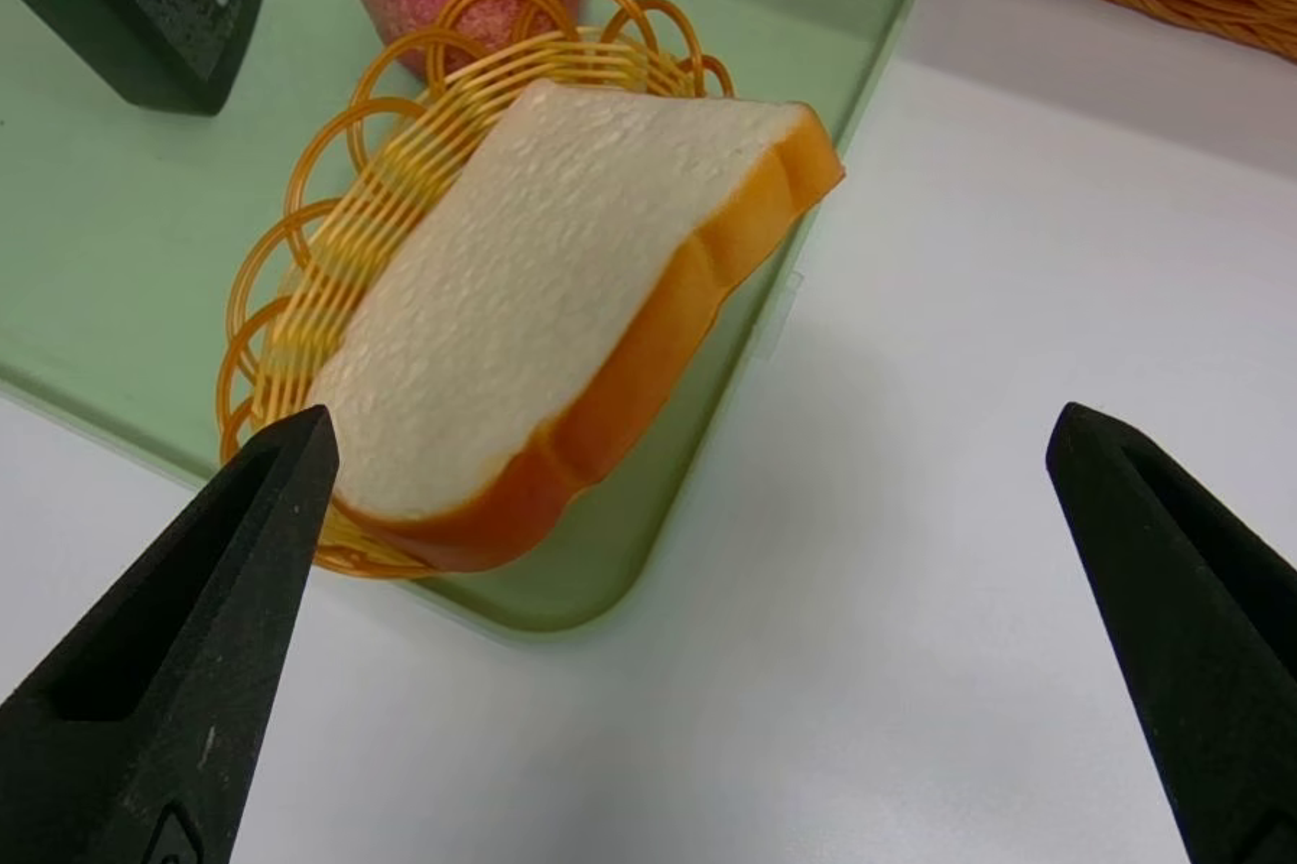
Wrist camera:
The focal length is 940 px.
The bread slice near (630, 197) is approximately 129 millimetres in width.
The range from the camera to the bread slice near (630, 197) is 221 millimetres.
